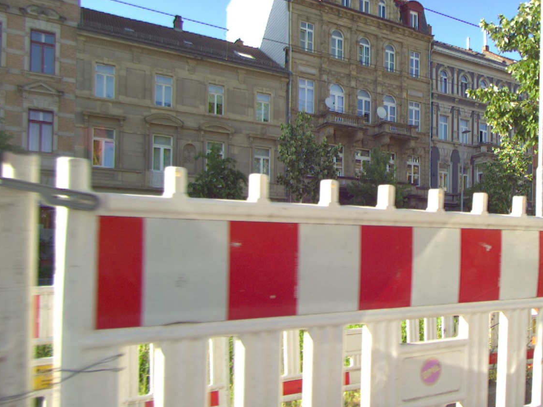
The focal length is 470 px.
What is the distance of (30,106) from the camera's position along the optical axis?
26.8 metres

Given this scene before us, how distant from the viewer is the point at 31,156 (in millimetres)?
22231

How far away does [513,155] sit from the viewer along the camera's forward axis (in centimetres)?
1842

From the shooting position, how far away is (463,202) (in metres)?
32.6

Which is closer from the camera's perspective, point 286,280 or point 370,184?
point 286,280

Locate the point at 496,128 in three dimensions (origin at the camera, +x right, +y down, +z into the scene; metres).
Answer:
(3.90, -1.26, 7.82)

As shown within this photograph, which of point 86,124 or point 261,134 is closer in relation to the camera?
point 86,124

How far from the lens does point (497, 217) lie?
31506mm

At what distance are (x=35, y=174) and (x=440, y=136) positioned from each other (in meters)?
27.6

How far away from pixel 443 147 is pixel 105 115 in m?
24.0

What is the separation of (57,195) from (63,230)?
117 mm

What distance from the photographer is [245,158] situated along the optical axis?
30405mm

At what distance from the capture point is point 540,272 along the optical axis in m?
1.77

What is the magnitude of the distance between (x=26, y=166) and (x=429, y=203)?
26323 mm

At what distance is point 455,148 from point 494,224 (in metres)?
7.36

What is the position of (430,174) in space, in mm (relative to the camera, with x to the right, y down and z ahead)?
(12447, -2239, 35930)

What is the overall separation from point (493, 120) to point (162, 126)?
24.0m

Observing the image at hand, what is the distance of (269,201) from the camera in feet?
101

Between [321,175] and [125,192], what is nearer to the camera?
[321,175]

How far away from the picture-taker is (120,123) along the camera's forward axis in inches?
1101

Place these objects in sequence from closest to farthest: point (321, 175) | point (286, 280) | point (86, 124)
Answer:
1. point (286, 280)
2. point (321, 175)
3. point (86, 124)

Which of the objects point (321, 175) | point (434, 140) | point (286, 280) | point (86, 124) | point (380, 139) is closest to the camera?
point (286, 280)

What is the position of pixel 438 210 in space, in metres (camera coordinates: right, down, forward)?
(13.11, 0.45, 35.84)
